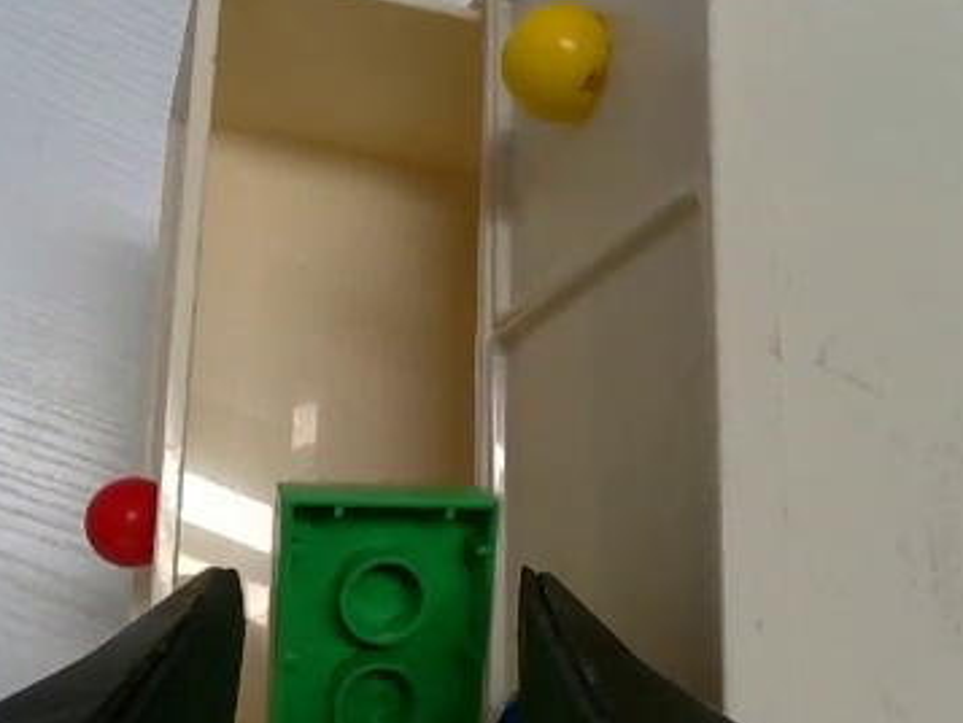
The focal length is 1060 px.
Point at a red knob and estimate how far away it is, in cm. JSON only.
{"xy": [125, 511], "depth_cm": 21.6}
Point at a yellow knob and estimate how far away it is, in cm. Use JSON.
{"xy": [557, 58], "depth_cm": 17.1}
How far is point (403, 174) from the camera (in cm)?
28.6
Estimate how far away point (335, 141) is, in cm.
27.6
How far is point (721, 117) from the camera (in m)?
0.135
